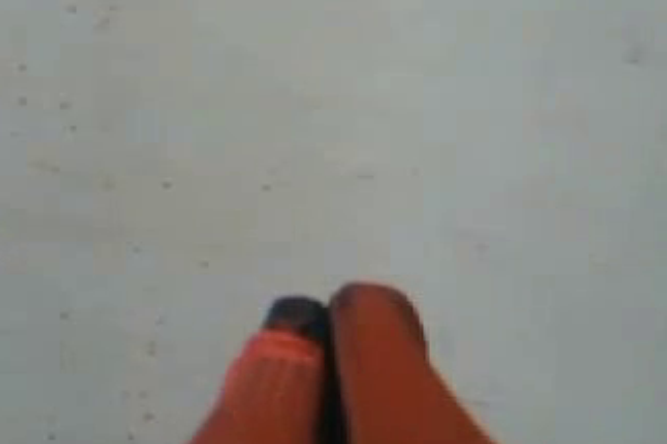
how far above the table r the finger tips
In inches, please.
I'd estimate 6.1 inches.
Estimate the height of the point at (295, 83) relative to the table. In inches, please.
It's 0.0 inches up.
